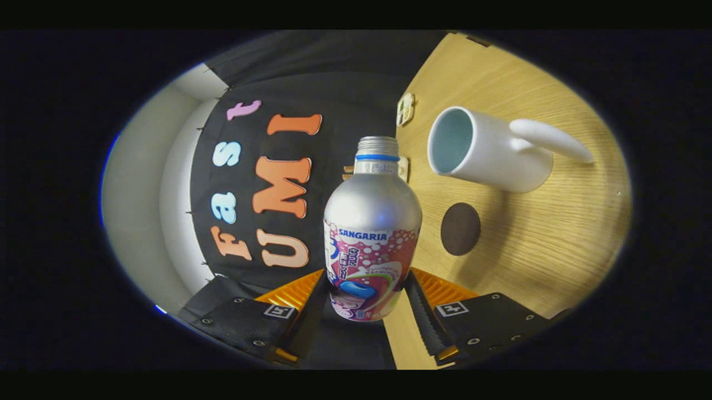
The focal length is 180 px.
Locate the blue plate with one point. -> Blue plate not found
Does this frame include the capless bottle? (yes/no) -> Yes
